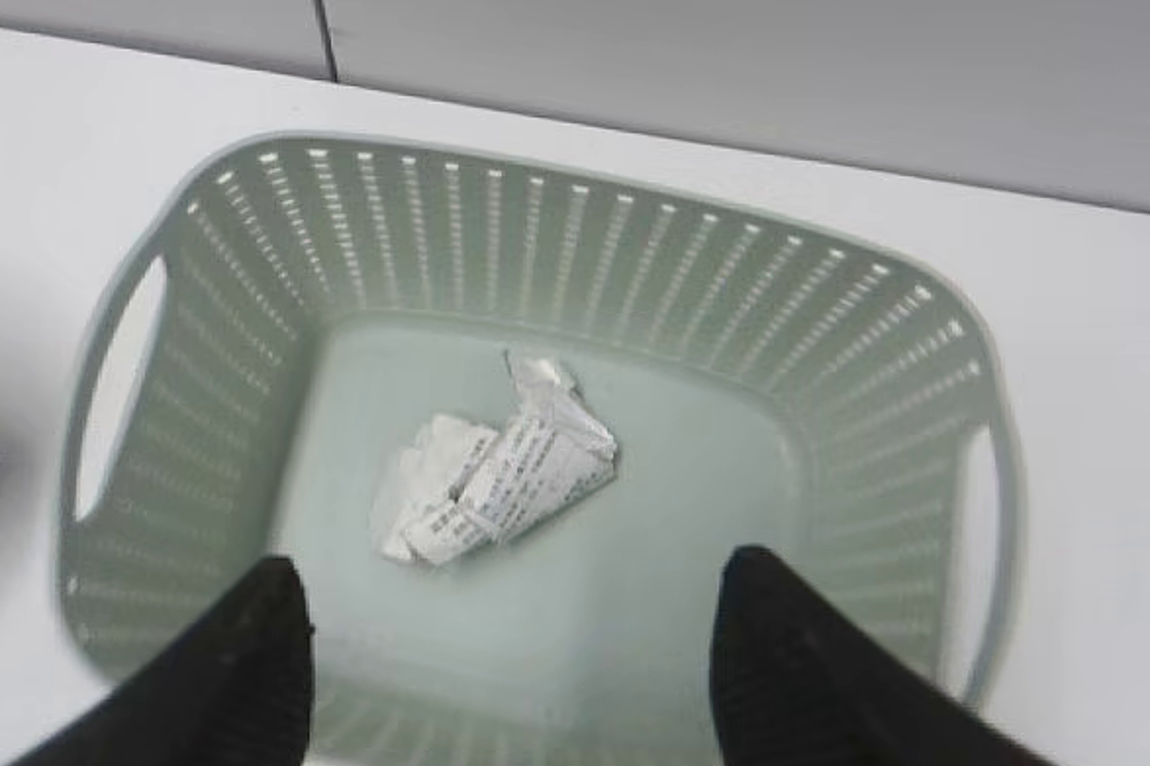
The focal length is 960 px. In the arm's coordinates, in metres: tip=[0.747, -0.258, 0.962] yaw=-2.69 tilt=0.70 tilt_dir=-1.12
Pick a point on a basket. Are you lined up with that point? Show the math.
Basket: at (192, 506)
Going straight down, the gripper lands at: (504, 670)
Gap right in the image ≈ -0.083 m
Gap up in the image ≈ 0.042 m
Image right, in the arm's axes = (cos(yaw), sin(yaw)) = (cos(-2.69), sin(-2.69)) = (-0.900, -0.436)
Image up, in the arm's axes = (-sin(yaw), cos(yaw)) = (0.436, -0.900)
Move = gap right · image right + gap up · image up = -0.083 · (-0.900, -0.436) + 0.042 · (0.436, -0.900) = (0.093, -0.002) m
New position = tip + move = (0.747, -0.258) + (0.093, -0.002) = (0.840, -0.260) m
Length of the move = √(0.093² + (-0.002)²) = 0.093 m
Lined up (within 0.02 m)? 0.093 ≥ 0.02, so no
